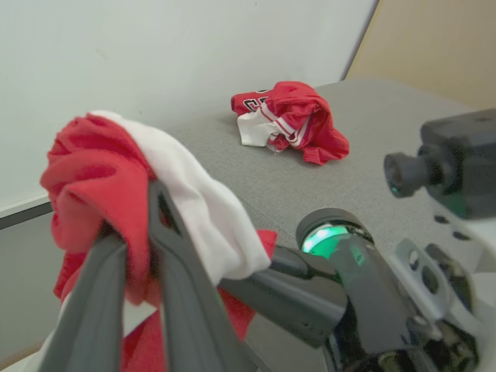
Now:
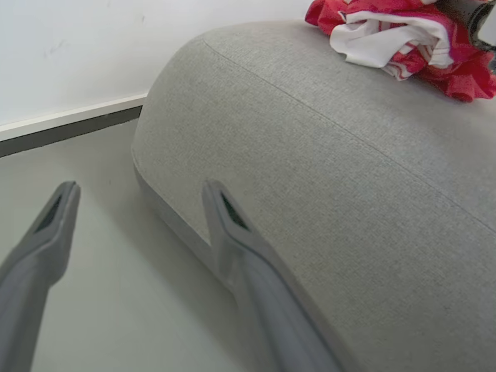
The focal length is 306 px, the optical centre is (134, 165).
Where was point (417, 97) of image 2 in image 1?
[282, 165]
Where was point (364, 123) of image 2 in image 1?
[239, 185]
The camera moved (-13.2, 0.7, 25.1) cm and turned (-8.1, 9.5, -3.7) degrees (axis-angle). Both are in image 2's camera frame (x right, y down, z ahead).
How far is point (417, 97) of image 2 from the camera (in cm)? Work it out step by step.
Same point in image 1: (282, 165)
Lens distortion: too large to triangulate
Depth by eye ≈ 31.1 cm
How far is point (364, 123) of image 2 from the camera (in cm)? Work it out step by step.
Same point in image 1: (239, 185)
Lens distortion: small
Without the rotation = (239, 185) rotated by (8.1, -9.5, 3.7) degrees = (185, 147)
Parallax in x = 185 - 364 = -179 px
Pixels from centre = 185 - 134 = 51 px
Depth = (focal length · move right - pixels from centre · move ahead) / parallax = (306 · (-13.2) - 51 · 25.1) / (-179) = (-4039.2 - 1280.1) / (-179) = -5319.3 / (-179) = 29.7 cm
